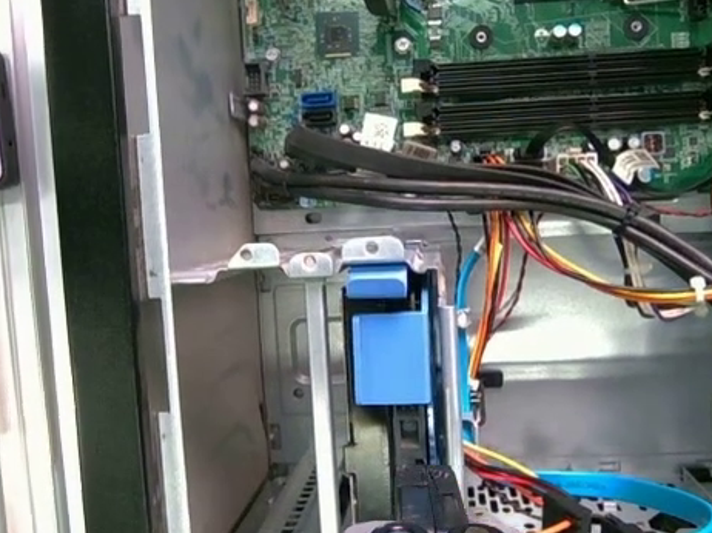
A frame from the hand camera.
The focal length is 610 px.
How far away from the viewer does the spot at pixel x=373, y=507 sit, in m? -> Roughly 0.181 metres.
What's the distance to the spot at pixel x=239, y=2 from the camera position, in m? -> Looks like 0.310 metres.
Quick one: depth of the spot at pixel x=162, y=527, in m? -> The depth is 0.174 metres.
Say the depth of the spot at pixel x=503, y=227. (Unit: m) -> Close to 0.249 metres.
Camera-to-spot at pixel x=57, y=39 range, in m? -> 0.161 metres from the camera.
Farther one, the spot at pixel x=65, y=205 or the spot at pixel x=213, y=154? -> It would be the spot at pixel x=213, y=154.
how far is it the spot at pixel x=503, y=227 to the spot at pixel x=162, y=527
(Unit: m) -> Approximately 0.164 metres.
